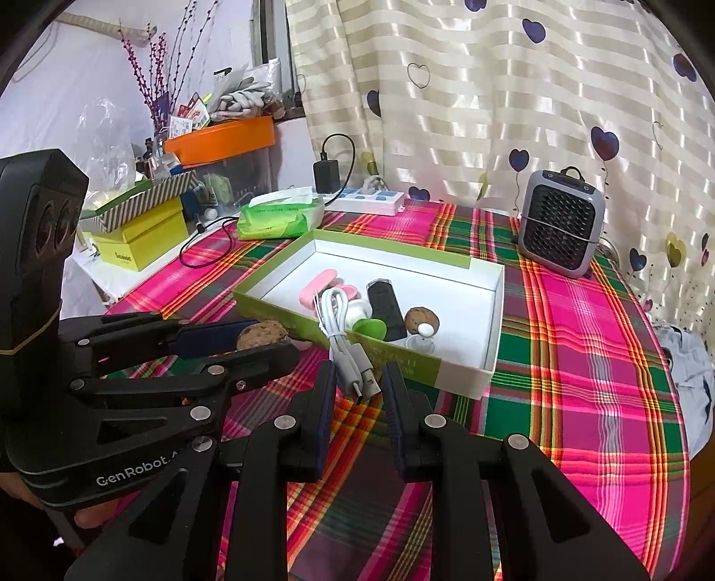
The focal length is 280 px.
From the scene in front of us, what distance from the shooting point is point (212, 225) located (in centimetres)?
52.9

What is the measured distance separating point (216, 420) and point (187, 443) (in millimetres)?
14

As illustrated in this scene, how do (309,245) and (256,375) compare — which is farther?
(309,245)

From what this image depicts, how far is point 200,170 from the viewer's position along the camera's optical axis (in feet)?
1.64

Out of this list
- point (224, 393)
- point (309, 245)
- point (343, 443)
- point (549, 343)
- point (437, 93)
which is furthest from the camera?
point (437, 93)

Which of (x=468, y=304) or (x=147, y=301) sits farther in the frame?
(x=147, y=301)

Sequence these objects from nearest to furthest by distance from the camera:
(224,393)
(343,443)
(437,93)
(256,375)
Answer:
(224,393) < (256,375) < (343,443) < (437,93)

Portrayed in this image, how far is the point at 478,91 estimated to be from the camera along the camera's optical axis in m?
0.36

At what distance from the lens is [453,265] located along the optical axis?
0.939ft

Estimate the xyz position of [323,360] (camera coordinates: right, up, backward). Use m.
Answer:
(-0.014, -0.027, -0.118)

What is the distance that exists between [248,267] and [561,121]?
22.83 inches

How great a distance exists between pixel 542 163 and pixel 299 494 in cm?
57.6

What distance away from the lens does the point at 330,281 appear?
0.895 feet

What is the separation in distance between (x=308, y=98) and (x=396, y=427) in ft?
2.08

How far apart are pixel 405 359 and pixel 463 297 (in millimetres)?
124

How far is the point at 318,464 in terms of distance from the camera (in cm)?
6.8

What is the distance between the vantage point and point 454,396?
18.8 cm

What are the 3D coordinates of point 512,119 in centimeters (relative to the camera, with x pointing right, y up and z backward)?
(26.7, 30.7, -33.8)

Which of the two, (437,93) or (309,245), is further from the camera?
(437,93)

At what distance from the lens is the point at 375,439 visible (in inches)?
6.55

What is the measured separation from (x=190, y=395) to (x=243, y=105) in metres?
0.57

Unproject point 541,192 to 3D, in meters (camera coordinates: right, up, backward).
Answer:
(0.242, 0.139, -0.279)

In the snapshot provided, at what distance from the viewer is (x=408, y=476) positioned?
66mm
